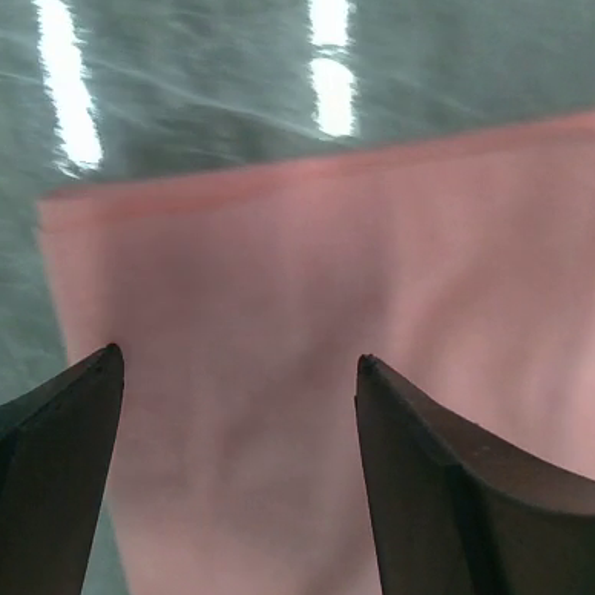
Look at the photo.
gripper advance to level with the pink cloth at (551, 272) ... 2.6 cm.
left or right from the fingertips to the pink cloth ... Right.
